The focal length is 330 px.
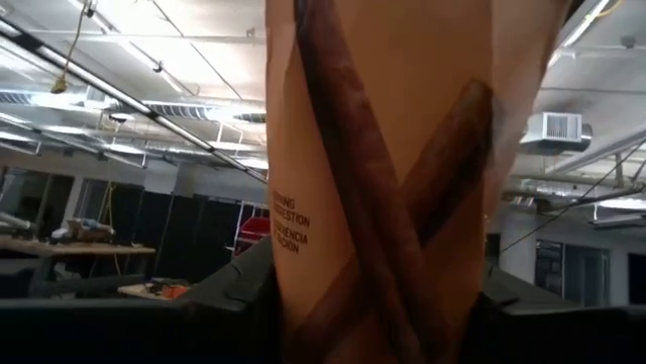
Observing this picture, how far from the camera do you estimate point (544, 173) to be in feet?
14.532

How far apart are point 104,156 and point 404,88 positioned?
20.219ft

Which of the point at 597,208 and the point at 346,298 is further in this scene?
the point at 597,208

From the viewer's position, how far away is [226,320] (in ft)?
0.158

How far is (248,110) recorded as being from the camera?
3.948 m

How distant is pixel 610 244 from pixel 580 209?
0.594m

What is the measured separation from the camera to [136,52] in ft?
11.357

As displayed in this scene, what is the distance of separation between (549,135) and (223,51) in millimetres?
3342

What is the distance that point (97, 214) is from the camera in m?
4.670

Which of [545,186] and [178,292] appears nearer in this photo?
[178,292]

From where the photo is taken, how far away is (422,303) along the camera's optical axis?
65 mm

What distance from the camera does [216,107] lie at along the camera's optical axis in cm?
395.9

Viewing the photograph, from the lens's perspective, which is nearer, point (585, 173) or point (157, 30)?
point (157, 30)

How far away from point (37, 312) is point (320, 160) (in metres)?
0.044

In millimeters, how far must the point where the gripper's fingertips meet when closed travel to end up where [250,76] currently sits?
3880

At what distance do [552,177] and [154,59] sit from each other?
5.267 m

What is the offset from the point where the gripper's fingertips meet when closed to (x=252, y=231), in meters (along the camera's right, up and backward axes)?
(-1.091, -0.668, -4.782)

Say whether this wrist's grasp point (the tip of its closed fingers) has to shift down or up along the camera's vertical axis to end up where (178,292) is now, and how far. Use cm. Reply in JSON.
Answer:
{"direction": "down", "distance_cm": 91.1}

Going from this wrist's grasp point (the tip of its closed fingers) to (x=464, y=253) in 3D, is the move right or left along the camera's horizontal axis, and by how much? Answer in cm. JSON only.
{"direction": "right", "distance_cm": 1.7}

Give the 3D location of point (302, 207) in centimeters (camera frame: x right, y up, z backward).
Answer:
(-0.5, -0.5, -6.5)

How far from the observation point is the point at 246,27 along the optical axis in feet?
9.568

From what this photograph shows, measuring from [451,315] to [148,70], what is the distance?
4.524 meters

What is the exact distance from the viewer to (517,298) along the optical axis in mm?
60

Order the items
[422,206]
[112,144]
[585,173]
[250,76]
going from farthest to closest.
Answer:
[112,144]
[585,173]
[250,76]
[422,206]

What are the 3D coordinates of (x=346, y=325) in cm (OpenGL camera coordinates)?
(0.4, -2.9, -6.8)

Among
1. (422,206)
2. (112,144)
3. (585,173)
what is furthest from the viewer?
(112,144)

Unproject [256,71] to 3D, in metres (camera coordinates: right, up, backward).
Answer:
(-0.746, 1.243, -3.567)
